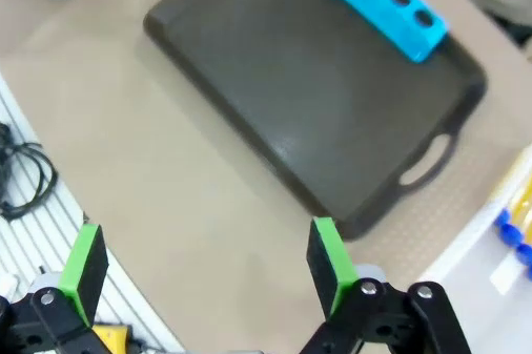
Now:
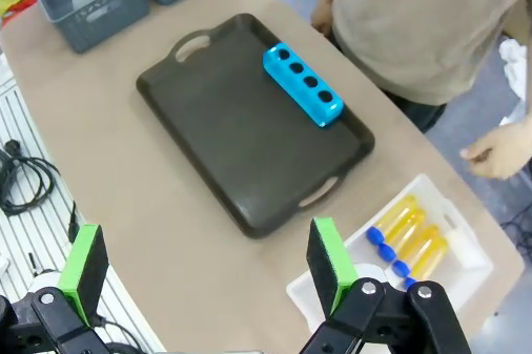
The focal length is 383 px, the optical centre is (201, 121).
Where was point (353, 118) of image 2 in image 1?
[459, 48]
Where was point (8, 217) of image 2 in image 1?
[9, 223]
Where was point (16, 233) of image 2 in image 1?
[21, 242]
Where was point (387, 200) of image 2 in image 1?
[508, 160]
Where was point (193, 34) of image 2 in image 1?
out of view
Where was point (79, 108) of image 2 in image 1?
[70, 72]
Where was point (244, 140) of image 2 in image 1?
[313, 90]
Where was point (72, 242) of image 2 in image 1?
hidden
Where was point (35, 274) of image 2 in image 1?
hidden
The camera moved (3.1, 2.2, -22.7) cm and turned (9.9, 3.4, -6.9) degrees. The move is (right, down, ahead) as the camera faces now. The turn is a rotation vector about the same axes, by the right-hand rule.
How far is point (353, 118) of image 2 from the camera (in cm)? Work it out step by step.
In image 1: (459, 48)
Lens distortion: too large to triangulate
Depth by eye ≈ 64.9 cm
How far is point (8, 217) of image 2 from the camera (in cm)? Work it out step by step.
In image 1: (9, 223)
Lens distortion: too large to triangulate
Depth by eye ≈ 81.6 cm
